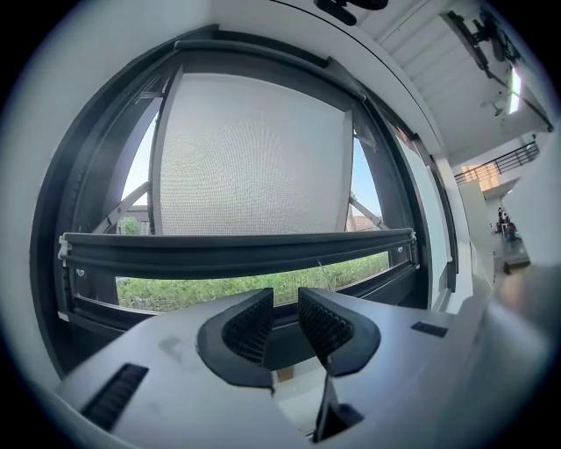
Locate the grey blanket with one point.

Not found.

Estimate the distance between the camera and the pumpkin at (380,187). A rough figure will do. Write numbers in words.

Can't see any pumpkin.

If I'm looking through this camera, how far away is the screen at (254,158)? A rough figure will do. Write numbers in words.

Four hundred thirty-four millimetres.

